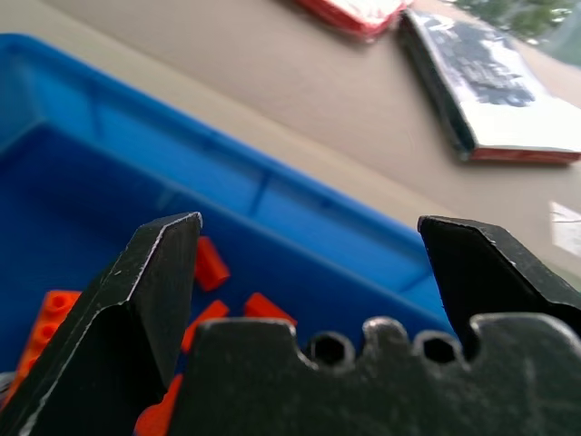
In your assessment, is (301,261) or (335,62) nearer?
(301,261)

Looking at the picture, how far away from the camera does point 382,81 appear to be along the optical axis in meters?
0.328

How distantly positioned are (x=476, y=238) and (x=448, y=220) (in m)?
0.015

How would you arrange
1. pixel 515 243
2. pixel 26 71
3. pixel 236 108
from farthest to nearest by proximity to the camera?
1. pixel 236 108
2. pixel 26 71
3. pixel 515 243

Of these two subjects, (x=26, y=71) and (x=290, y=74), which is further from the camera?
(x=290, y=74)

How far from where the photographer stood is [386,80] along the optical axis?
330 mm

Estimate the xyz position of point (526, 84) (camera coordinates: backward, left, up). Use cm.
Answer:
(-36.7, -24.9, 13.9)

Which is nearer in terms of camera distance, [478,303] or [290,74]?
[478,303]

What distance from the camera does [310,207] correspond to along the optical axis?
190 mm

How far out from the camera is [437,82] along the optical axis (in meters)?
0.331

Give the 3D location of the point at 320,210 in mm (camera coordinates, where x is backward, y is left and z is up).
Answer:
(-190, -18, 4)

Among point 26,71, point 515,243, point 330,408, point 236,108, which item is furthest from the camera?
point 236,108

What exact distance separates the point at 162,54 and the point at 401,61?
22.4 centimetres

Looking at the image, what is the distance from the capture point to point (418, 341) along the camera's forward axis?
58mm

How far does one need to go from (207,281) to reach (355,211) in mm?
84

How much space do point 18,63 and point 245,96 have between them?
14.1 centimetres

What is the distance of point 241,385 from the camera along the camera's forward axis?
47 millimetres

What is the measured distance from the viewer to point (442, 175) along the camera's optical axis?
11.38 inches

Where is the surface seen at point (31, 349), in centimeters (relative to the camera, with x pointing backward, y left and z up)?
(-13.7, 9.9, -5.1)

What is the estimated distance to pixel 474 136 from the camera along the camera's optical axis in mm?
298

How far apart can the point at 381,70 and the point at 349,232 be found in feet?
0.687

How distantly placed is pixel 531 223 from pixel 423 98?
0.143 meters

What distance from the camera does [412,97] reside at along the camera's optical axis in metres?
0.329
